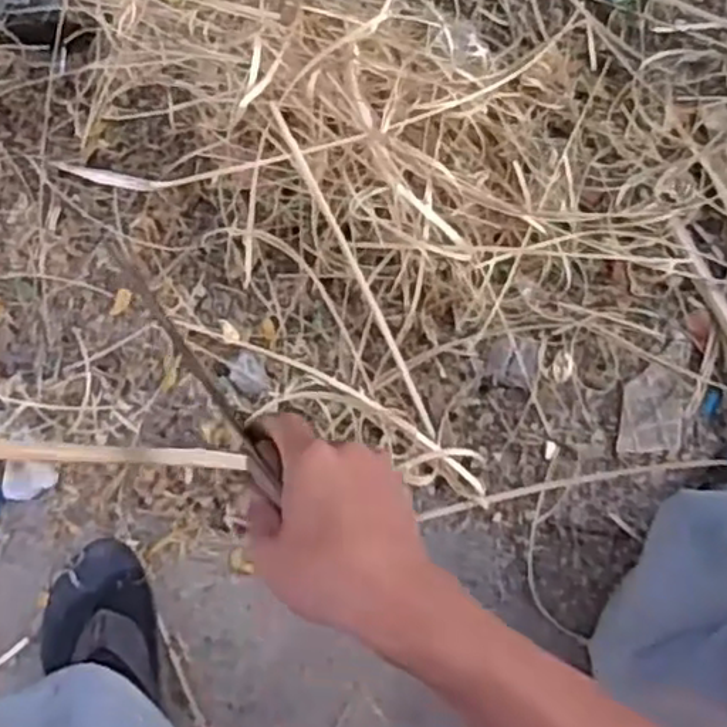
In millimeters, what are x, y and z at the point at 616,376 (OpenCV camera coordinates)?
(254, 5, 860)

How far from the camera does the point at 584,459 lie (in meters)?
0.85

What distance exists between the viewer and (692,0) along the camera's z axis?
0.89m

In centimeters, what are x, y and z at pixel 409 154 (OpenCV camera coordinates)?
(4.6, -20.4, 78.8)

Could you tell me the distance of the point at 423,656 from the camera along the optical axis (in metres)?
0.43

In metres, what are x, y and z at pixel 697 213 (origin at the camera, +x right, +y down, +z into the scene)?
(0.361, -0.165, 0.890)

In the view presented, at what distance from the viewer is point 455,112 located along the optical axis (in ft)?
2.62

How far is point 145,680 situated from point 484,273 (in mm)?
472

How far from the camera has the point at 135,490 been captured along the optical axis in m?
0.90

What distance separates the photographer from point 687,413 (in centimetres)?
84.4

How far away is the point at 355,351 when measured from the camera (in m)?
0.89

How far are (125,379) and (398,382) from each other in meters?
0.28

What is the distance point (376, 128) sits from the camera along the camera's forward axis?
0.77m

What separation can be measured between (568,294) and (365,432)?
0.25 metres

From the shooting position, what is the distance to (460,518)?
0.86m

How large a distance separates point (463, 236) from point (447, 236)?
0.061 ft
